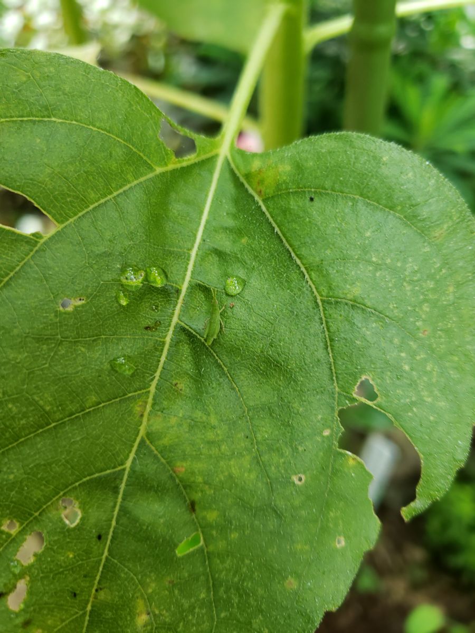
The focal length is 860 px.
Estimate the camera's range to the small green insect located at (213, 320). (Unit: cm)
approximately 22.2 cm
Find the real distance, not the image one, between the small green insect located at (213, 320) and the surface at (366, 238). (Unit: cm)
approximately 4.6 cm
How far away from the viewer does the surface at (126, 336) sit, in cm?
approximately 22.1 cm
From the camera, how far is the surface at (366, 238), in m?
approximately 0.226 m
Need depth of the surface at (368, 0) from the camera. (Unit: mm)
approximately 253 mm
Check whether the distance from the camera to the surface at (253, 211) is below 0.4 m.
yes
